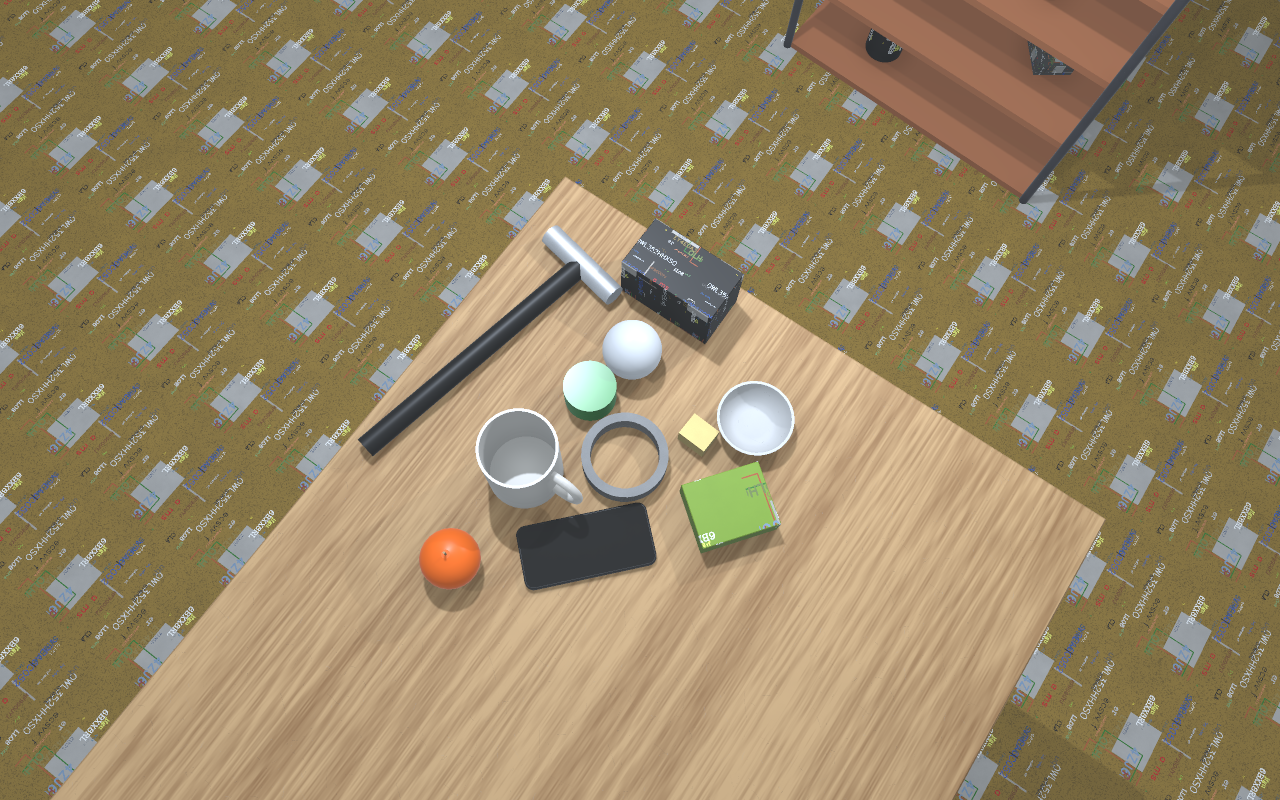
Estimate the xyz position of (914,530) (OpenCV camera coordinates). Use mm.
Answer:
(301, 143, 1061)

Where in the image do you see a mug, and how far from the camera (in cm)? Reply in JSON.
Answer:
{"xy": [523, 459], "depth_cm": 107.0}

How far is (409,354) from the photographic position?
1.87m

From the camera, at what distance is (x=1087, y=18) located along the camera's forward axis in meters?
1.68

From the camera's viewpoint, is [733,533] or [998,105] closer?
[733,533]

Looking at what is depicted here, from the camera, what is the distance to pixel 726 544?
3.420 ft

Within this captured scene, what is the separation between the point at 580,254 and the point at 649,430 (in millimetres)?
226

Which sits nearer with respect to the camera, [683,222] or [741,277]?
[741,277]

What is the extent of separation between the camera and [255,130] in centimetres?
201.0

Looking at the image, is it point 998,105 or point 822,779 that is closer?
point 822,779

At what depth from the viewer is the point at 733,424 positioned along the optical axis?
3.574 feet

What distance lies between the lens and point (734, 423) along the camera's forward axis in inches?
42.90

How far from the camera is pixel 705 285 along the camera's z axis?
3.487 feet

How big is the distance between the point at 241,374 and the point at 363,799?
1101mm

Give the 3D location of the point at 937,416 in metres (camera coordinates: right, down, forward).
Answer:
(0.339, 0.019, 1.103)

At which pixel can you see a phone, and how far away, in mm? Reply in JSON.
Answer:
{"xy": [585, 546], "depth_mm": 1038}

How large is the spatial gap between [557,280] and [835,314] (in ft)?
3.07

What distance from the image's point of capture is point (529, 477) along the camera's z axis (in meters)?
1.06

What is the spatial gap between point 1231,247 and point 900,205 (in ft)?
2.24
